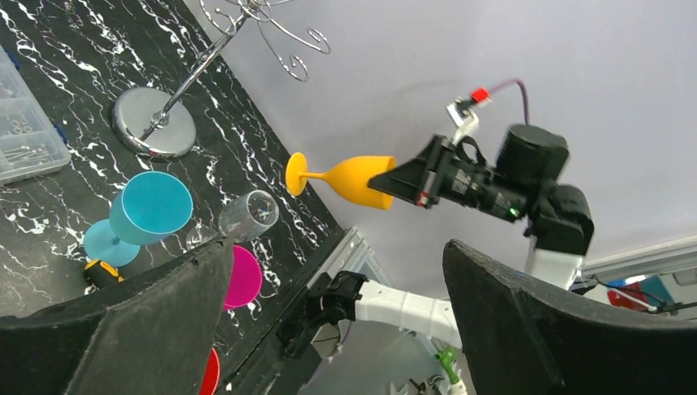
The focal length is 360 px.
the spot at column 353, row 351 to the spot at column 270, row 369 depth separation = 159 mm.
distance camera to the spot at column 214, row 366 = 408 mm.
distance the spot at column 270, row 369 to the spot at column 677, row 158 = 800 mm.
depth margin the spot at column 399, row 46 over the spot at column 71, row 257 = 226 mm.
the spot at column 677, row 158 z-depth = 601 mm.
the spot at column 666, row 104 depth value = 574 mm.
